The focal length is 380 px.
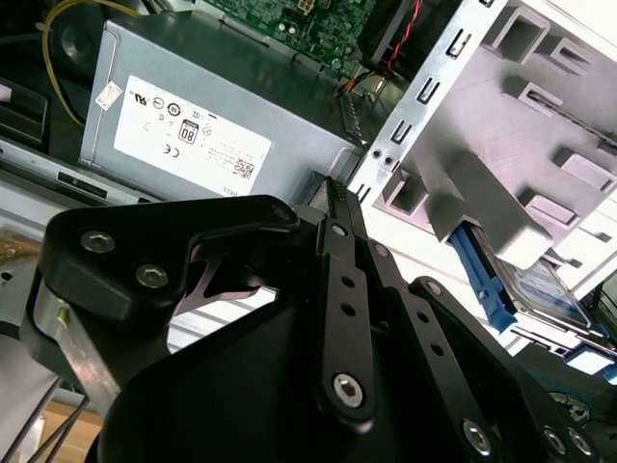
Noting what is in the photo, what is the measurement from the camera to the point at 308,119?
0.199 m

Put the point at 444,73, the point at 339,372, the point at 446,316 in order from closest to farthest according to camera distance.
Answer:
the point at 339,372
the point at 446,316
the point at 444,73

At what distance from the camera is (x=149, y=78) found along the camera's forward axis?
7.39 inches

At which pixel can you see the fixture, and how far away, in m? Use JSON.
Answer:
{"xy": [521, 116], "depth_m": 0.337}

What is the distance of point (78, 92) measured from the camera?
0.322 metres

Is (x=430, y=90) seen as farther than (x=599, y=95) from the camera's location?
No

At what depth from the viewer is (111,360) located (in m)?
0.068

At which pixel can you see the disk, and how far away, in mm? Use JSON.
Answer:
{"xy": [540, 284], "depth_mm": 316}

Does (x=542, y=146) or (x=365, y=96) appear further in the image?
(x=542, y=146)

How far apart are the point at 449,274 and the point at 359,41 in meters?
0.294

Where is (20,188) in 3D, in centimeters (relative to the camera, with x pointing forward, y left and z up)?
(20.6, 15.6, 2.2)

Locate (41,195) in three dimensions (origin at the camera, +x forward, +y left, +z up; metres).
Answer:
(0.210, 0.147, 0.019)

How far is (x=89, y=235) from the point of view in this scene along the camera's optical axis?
7.6 cm

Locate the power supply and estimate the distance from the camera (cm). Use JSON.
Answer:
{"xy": [194, 126], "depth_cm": 20.0}

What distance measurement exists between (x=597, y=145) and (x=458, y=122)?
0.132m

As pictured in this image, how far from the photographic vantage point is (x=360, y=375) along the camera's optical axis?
6.7cm

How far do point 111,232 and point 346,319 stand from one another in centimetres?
5.3

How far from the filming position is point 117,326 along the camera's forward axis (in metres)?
0.072

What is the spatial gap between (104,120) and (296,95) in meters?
0.106

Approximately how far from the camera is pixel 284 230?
11.2 cm
